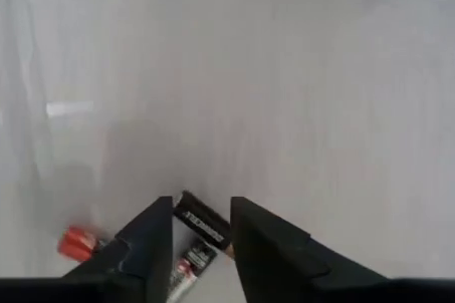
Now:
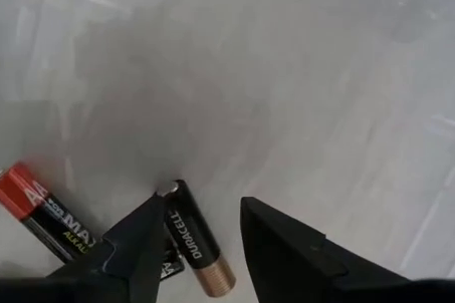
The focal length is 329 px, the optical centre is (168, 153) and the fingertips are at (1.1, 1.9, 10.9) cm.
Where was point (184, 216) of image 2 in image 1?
[196, 213]
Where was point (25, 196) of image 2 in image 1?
[83, 244]
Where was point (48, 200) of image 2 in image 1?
[97, 240]
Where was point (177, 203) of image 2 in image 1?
[186, 206]
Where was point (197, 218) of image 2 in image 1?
[208, 212]
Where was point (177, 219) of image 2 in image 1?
[191, 216]
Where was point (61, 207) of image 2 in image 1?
[104, 241]
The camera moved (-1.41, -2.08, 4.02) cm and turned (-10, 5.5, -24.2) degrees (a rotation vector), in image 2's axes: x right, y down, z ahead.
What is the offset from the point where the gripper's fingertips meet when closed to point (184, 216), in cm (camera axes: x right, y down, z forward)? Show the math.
In image 1: (196, 213)
Lens distortion: small
Corrected for the turn = (196, 213) rotated by (10, -5.5, 24.2) degrees = (150, 156)
Parallax in y = 156 - 216 = -60 px
Pixels from centre = 156 - 153 = 3 px
Depth = (focal length * move down - pixels from centre * move ahead) / parallax = (329 * (-2.08) - 3 * 4.02) / (-60) = (-684.32 - 12.06) / (-60) = -696.38 / (-60) = 11.6 cm
Right of the camera = (x - centre x) * depth / focal length = (184 - 168) * 11.6 / 329 = 0.6 cm
Down from the camera = (y - centre y) * depth / focal length = (216 - 153) * 11.6 / 329 = 2.2 cm
Offset = (right, down, depth) - fingertips = (0.6, 2.2, 11.6) - (1.1, 1.9, 10.9) = (-0.5, 0.3, 0.7) cm
Would the fingertips close on that exact spot? maybe
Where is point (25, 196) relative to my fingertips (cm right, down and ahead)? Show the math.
In image 1: (83, 244)
Lens distortion: small
Corrected for the turn = (83, 244) rotated by (10, -5.5, 24.2) degrees = (33, 139)
Parallax in y = 139 - 196 = -57 px
Pixels from centre = 139 - 153 = -14 px
Depth = (focal length * move down - pixels from centre * move ahead) / parallax = (329 * (-2.08) - (-14) * 4.02) / (-57) = (-684.32 - (-56.28)) / (-57) = -628.04 / (-57) = 11.0 cm
Right of the camera = (x - centre x) * depth / focal length = (25 - 168) * 11.0 / 329 = -4.8 cm
Down from the camera = (y - centre y) * depth / focal length = (196 - 153) * 11.0 / 329 = 1.4 cm
Offset = (right, down, depth) - fingertips = (-4.8, 1.4, 11.0) - (1.1, 1.9, 10.9) = (-5.9, -0.5, 0.1) cm
Would the fingertips close on that exact spot? no
